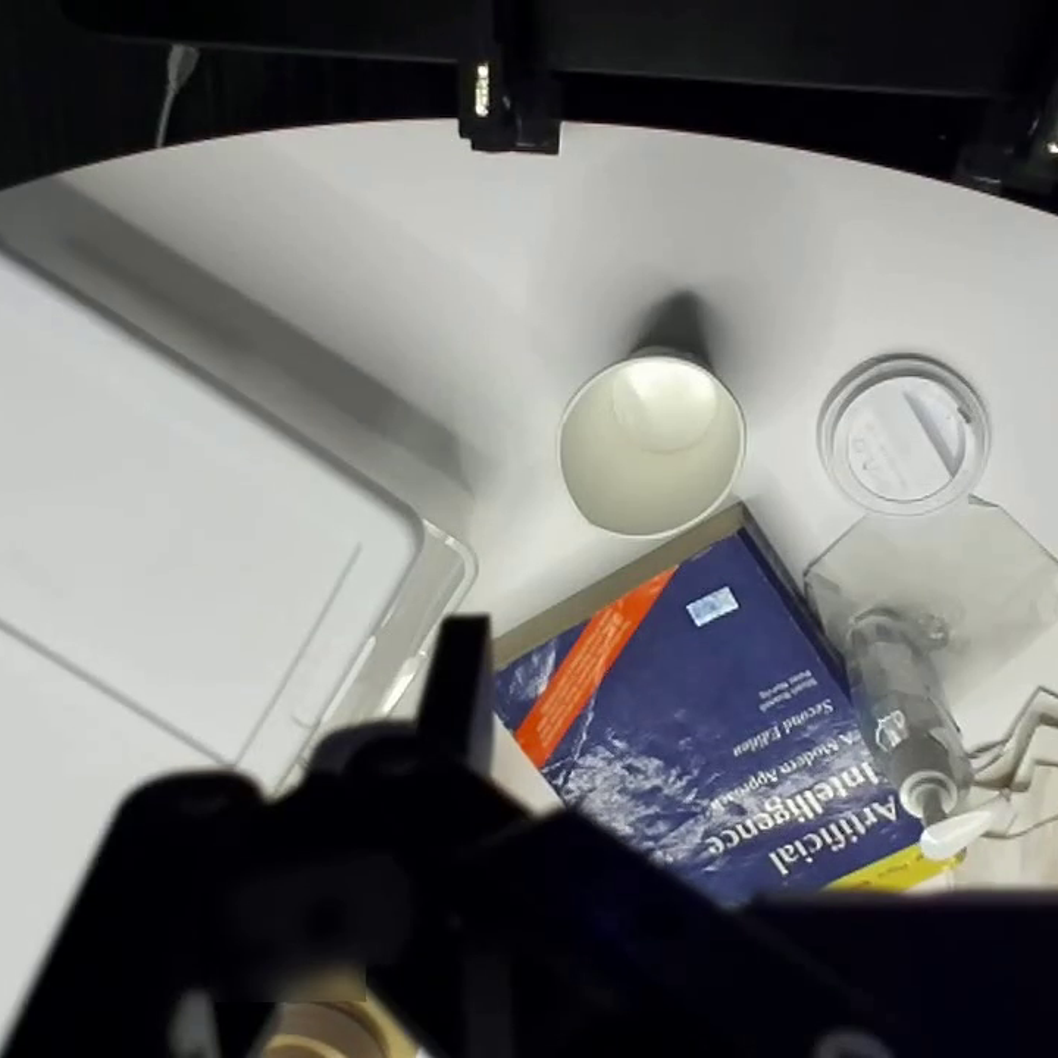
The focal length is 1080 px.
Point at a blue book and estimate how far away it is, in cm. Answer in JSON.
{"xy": [676, 710], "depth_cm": 59.4}
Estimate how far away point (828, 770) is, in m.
0.593
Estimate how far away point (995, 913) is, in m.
0.096
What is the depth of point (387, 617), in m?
0.519
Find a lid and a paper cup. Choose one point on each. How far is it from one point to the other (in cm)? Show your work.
Lid: pixel (904, 413), depth: about 58.4 cm
Paper cup: pixel (650, 443), depth: about 53.9 cm
Gap across the image: about 14.2 cm
Depth gap = 58.4 - 53.9 = 4.5 cm
Distance = sqrt(gap across the image^2 + depth gap^2) = sqrt(14.2^2 + 4.5^2) = 14.9 cm
